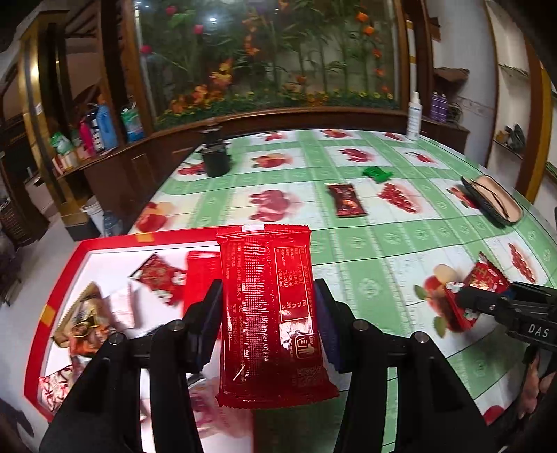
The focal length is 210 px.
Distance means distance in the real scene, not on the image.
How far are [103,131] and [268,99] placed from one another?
1228mm

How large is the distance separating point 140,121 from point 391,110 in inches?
67.62

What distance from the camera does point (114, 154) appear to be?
3.587ft

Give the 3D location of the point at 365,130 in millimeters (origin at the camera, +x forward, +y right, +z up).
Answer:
(627, 334, 333)

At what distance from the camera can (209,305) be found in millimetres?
93

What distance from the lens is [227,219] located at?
0.311 metres

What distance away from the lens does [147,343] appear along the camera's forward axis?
6.9 centimetres

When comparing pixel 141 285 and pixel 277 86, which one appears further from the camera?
pixel 277 86

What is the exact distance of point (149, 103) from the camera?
43.75 inches

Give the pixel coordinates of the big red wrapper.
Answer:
[268,314]

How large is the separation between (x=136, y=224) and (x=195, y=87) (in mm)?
1202

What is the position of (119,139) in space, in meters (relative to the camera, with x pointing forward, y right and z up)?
(1.176, -1.068, 0.634)

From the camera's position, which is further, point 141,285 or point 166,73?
point 166,73

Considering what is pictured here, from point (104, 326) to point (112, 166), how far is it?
146.1 centimetres

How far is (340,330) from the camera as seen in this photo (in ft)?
0.243

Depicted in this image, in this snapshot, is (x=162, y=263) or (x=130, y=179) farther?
(x=130, y=179)

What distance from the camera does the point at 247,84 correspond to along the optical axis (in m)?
1.119

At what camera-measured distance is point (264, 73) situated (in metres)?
1.080
